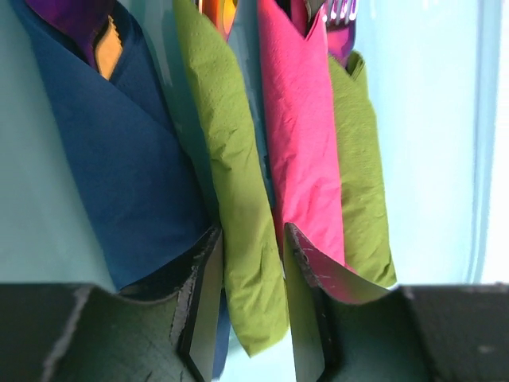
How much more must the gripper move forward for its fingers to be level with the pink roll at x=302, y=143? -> About 4.9 centimeters.
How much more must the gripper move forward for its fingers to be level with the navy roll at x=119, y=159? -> About 1.2 centimeters.
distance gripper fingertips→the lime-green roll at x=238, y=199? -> About 1.9 centimeters.
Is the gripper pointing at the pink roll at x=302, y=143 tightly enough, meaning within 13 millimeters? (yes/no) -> No.
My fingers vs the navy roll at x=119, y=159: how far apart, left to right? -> Left: 5.6 centimeters.
